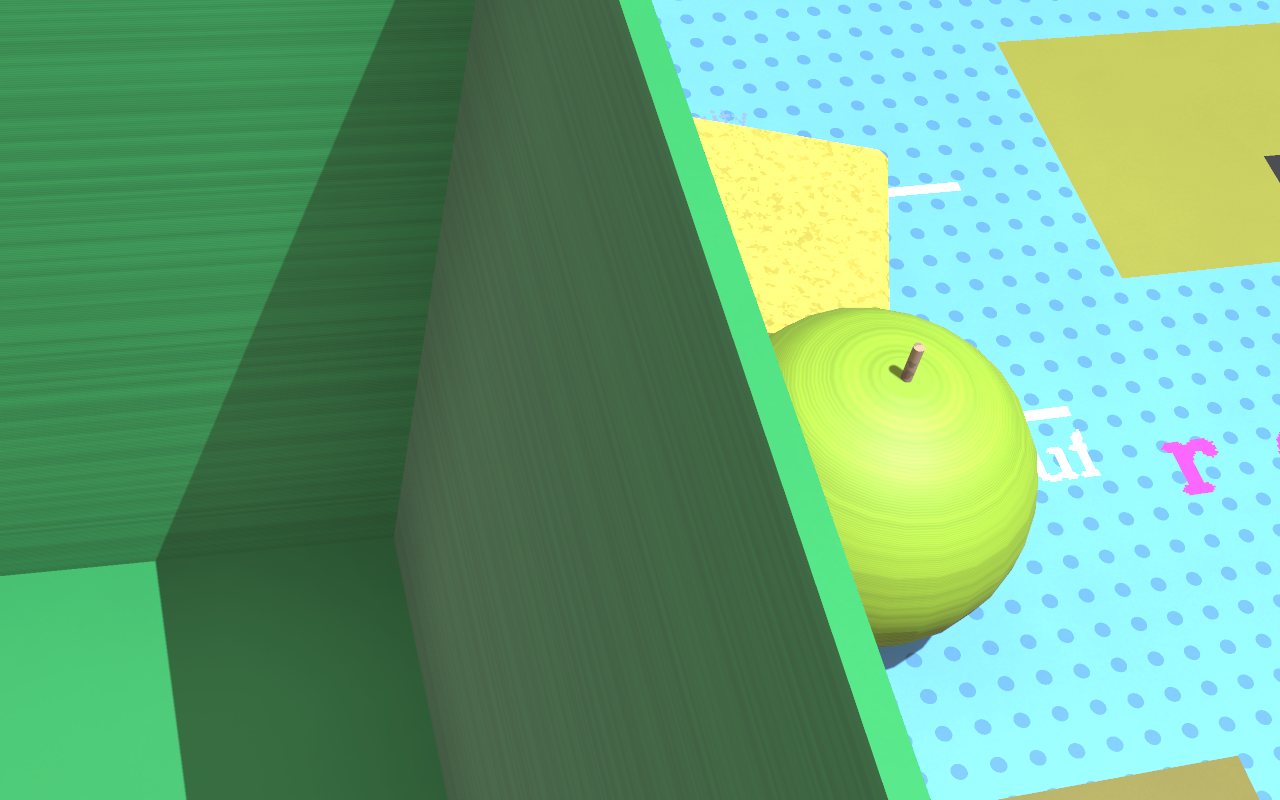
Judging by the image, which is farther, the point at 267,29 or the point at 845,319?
the point at 845,319

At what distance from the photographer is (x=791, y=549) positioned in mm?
246

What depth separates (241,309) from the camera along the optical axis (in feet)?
1.391

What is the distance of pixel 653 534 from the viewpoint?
0.298 metres

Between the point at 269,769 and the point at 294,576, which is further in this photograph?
the point at 294,576

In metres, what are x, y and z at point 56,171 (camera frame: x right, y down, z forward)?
(-0.101, -0.040, 0.384)

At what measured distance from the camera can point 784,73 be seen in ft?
2.041

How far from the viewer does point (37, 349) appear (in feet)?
1.375

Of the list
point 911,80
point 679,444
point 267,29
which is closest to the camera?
point 679,444

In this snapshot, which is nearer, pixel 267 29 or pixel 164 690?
pixel 267 29

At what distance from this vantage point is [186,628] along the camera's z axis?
47.4cm

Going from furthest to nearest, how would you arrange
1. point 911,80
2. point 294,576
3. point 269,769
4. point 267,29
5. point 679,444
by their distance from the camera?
point 911,80 > point 294,576 > point 269,769 > point 267,29 > point 679,444

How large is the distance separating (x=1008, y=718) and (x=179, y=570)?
0.187 meters

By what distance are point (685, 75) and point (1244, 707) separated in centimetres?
22.9

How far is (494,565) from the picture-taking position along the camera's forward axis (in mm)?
397

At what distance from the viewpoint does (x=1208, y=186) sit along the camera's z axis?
623 mm

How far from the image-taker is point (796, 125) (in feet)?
2.000

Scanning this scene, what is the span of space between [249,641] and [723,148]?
17.0 centimetres

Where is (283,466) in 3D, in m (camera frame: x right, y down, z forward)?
(-0.075, 0.014, 0.467)

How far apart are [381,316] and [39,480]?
8.0 centimetres

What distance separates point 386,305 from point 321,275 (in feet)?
0.055

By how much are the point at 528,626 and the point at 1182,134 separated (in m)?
0.334

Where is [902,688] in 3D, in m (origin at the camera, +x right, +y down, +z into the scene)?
(0.059, 0.065, 0.499)
